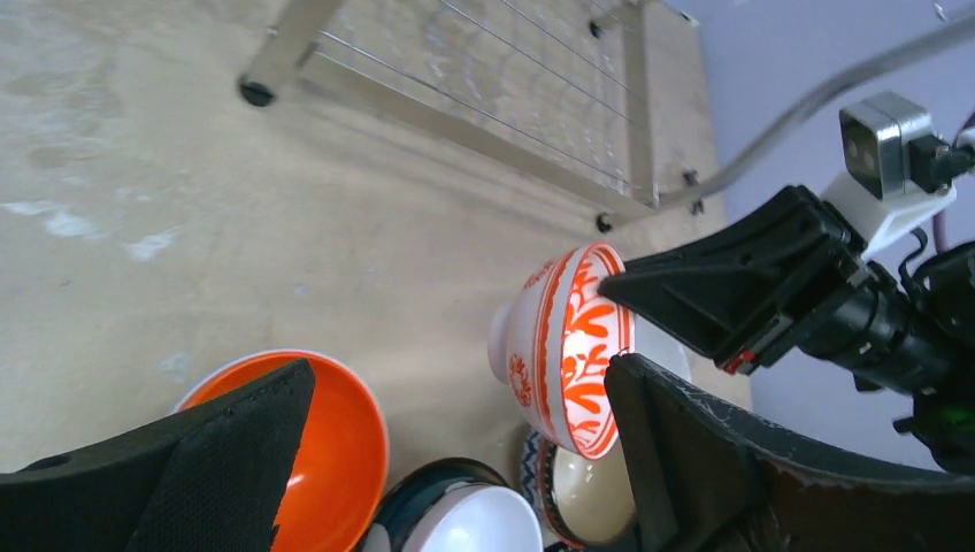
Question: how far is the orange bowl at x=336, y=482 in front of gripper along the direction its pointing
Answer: 2.1 cm

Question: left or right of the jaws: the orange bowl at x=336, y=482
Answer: Left

